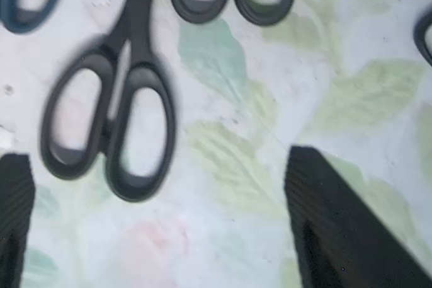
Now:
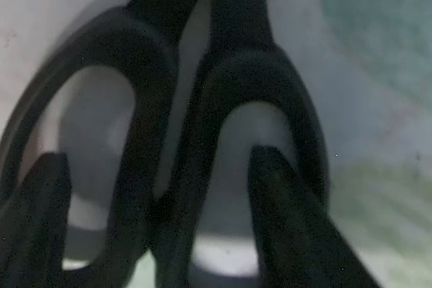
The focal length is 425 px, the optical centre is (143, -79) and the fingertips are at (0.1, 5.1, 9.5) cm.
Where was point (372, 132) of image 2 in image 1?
[201, 106]
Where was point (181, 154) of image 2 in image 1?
[117, 109]
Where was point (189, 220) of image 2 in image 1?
[118, 136]
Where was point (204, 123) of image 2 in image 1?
[127, 93]
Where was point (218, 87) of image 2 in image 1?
[133, 79]
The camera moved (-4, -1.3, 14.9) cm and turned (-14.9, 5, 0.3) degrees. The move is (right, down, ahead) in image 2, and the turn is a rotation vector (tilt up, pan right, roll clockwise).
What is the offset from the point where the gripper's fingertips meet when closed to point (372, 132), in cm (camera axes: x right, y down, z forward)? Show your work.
Same point in image 1: (201, 106)
Lens distortion: small
With the camera's turn undone = (201, 106) rotated by (14.9, -5, -0.3) degrees = (161, -16)
Shift in x = 161 − 372 = -211 px
Pixels from centre = 161 − 143 = 18 px
Depth = (focal length × move right − pixels from centre × move ahead) ÷ shift = (425 × (-4) − 18 × 14.9) ÷ (-211) = (-1700 − 268.2) ÷ (-211) = -1968.2 ÷ (-211) = 9.3 cm
Right of the camera ≈ 5.0 cm
Down from the camera ≈ 4.3 cm
From the fingertips = (right, down, depth) − fingertips = (5.0, 4.3, 9.3) − (0.1, 5.1, 9.5) = (4.9, -0.8, -0.2) cm
Between the fingers? maybe
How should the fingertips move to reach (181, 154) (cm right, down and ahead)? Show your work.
Same point in image 1: (117, 109)
Lens distortion: small, but non-square pixels can throw off triangulation
Depth ≈ 9.1 cm
Right of the camera ≈ 0.8 cm
Down from the camera ≈ 4.6 cm
From the fingertips = (right, down, depth) − fingertips = (0.8, 4.6, 9.1) − (0.1, 5.1, 9.5) = (0.7, -0.5, -0.4) cm
Between the fingers? yes
